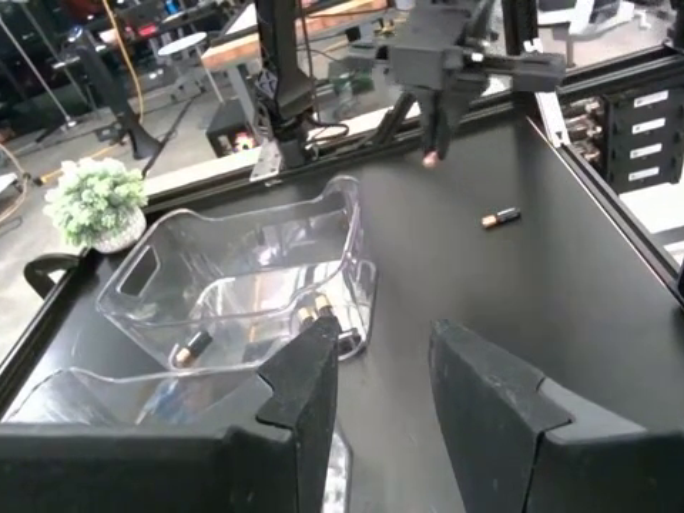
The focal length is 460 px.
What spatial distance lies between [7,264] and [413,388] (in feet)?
11.940

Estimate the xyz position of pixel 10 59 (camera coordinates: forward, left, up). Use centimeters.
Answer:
(402.7, 291.1, 173.3)

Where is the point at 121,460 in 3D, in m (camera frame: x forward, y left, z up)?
(0.035, 0.017, -0.016)

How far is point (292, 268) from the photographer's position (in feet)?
1.965

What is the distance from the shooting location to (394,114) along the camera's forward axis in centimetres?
75.6

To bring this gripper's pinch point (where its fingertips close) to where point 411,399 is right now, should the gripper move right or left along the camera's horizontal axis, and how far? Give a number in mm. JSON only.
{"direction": "right", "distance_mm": 50}

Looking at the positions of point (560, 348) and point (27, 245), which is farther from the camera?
point (27, 245)

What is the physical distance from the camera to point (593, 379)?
1.200 ft

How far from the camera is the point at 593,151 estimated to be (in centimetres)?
75.3

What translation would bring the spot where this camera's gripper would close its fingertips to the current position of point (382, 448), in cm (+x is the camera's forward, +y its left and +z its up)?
(26.2, -2.3, -13.5)

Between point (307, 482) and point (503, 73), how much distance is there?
0.379 meters

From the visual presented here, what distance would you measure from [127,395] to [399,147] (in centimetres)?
57.3

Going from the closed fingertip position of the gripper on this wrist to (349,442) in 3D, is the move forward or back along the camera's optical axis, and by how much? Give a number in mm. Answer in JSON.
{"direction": "forward", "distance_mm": 275}

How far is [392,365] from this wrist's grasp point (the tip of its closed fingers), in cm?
33.6

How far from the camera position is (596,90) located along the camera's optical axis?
68.6 centimetres

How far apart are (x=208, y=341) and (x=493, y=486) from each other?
0.471 meters

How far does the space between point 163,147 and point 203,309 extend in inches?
138.54

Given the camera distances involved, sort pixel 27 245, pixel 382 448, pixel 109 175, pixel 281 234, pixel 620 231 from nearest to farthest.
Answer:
pixel 382 448
pixel 620 231
pixel 281 234
pixel 109 175
pixel 27 245

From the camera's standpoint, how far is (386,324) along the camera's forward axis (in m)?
0.478

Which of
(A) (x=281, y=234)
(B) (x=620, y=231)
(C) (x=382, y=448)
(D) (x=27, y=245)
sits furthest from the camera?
(D) (x=27, y=245)

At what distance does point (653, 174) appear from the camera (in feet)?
2.486

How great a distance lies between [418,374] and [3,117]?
5392mm

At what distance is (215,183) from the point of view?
864mm

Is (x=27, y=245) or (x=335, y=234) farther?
(x=27, y=245)

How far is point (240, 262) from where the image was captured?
0.624 metres

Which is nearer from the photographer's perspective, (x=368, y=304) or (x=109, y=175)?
(x=368, y=304)

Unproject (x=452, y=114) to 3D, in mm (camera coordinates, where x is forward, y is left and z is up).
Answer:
(395, -94, 121)
